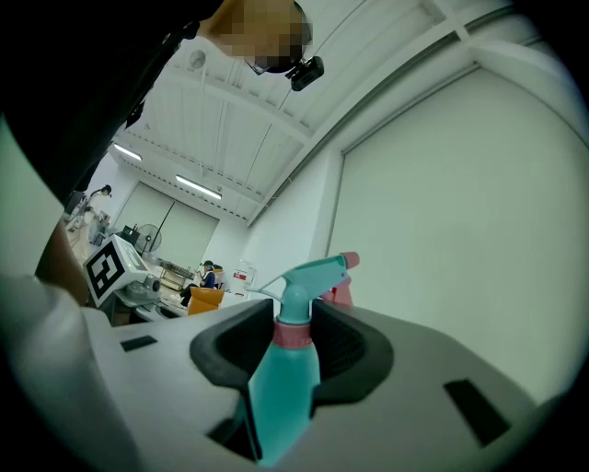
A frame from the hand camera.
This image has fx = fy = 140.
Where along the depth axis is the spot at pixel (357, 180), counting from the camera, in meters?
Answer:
About 0.968 m
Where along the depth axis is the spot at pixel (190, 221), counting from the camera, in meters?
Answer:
About 3.600 m
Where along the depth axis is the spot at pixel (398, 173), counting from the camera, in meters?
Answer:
About 0.655 m
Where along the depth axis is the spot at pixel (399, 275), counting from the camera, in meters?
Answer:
About 0.477 m
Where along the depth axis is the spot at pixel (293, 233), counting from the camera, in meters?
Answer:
About 1.177 m
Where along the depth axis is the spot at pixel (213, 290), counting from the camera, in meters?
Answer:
About 1.692 m
